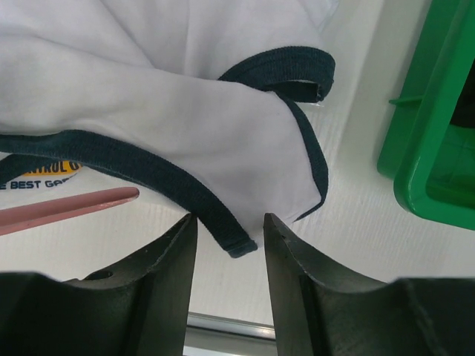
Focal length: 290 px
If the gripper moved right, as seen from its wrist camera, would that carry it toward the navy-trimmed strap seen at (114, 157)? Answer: No
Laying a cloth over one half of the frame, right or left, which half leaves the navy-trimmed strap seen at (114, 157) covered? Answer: Left
